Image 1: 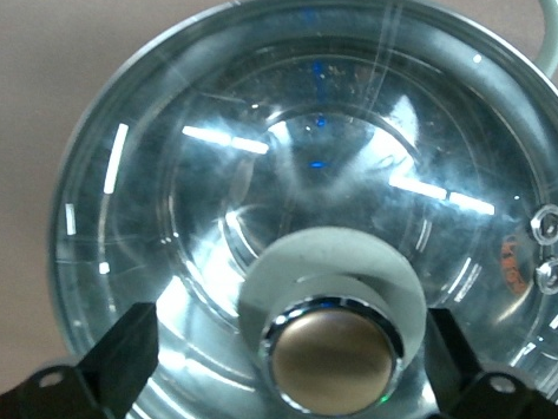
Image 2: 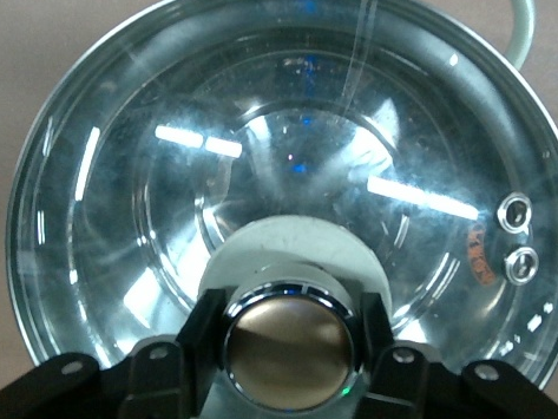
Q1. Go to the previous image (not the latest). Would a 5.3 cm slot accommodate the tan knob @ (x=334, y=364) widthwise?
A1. yes

